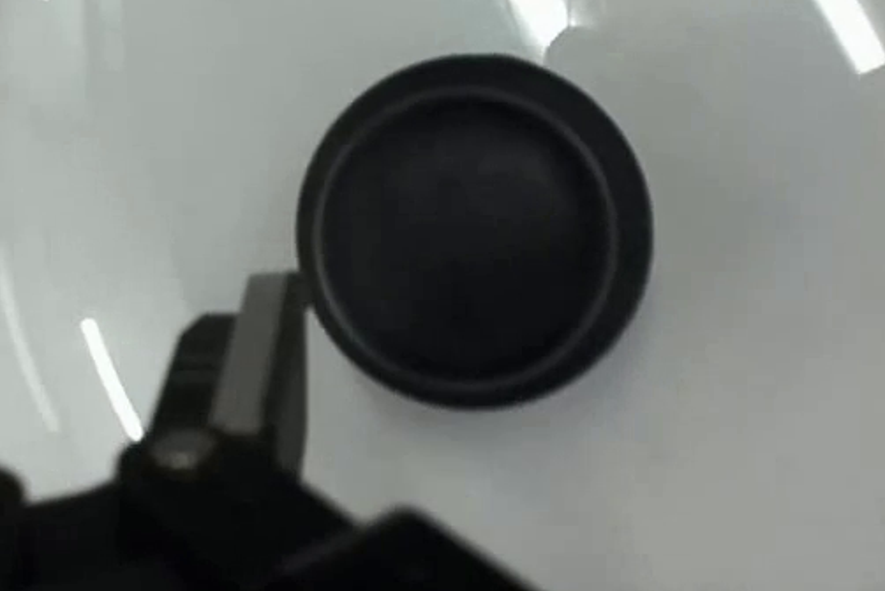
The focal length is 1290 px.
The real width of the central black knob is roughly 2.3 inches.
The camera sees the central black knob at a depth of 8.3 inches.
